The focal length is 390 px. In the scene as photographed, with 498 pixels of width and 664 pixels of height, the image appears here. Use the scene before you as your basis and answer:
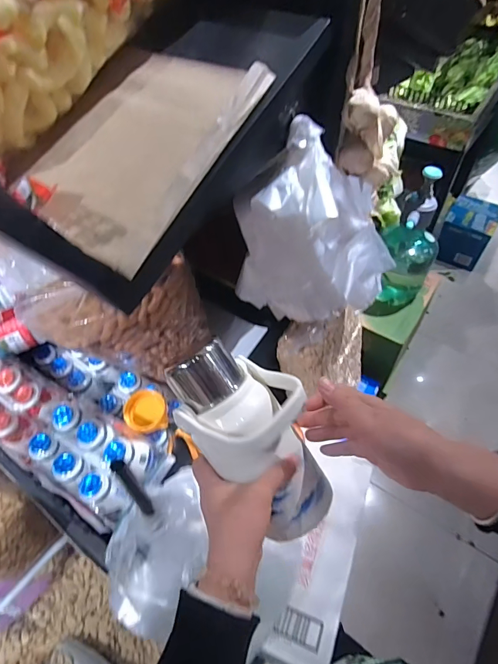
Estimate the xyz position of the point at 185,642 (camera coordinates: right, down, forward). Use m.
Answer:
(-0.054, 0.266, 0.319)

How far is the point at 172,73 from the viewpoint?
18.63 inches

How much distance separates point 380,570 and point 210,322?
1008mm

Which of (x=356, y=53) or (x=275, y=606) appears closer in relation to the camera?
(x=356, y=53)

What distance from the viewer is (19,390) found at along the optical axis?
61.7 cm

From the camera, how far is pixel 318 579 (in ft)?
2.082

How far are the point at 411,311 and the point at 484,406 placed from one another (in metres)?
0.883

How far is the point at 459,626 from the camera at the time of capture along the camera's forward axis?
1125 millimetres

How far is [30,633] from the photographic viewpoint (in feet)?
2.046

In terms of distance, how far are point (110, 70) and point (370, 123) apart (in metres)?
0.341

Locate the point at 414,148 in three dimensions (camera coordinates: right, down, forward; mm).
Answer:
(739, -816, 1784)

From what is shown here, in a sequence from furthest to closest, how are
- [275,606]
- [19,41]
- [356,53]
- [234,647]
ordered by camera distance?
[275,606], [356,53], [19,41], [234,647]

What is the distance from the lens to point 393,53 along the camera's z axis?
0.707 meters

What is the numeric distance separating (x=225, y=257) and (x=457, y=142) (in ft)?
4.603

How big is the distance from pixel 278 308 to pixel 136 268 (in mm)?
348

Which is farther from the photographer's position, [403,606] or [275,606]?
[403,606]

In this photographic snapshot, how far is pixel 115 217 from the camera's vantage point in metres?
0.399

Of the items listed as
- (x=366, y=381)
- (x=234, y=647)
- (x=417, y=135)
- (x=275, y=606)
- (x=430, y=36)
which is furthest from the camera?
(x=417, y=135)

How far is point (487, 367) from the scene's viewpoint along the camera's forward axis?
1.756 m

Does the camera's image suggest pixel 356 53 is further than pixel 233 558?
Yes

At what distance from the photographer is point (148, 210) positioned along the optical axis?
385 millimetres

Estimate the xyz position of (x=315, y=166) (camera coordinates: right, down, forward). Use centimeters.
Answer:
(9.0, -22.2, 53.8)

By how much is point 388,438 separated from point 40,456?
511 millimetres
